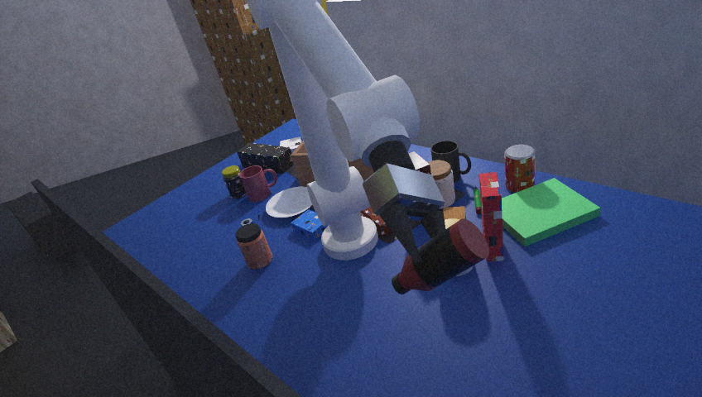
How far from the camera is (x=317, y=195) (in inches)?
40.76

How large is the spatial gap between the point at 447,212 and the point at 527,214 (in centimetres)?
18.8

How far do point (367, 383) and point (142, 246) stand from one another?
2.871 ft

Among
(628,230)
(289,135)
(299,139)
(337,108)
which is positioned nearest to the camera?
(337,108)

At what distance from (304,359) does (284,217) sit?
49.1 centimetres

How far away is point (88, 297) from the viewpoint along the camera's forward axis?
2.421 m

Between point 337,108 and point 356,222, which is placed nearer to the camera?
point 337,108

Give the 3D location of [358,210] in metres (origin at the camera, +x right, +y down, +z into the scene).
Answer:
(0.017, 0.029, 1.084)

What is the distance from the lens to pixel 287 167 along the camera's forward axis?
5.176ft

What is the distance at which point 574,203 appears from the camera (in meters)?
1.081

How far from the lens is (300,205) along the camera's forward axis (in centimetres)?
136.8

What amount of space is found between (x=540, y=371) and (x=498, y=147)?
1.105 m

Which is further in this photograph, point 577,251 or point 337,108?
point 577,251

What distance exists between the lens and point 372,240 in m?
1.122

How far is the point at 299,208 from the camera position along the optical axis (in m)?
1.355

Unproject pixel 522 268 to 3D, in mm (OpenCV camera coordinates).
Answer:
(372, 151, 981)

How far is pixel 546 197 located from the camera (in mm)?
1121
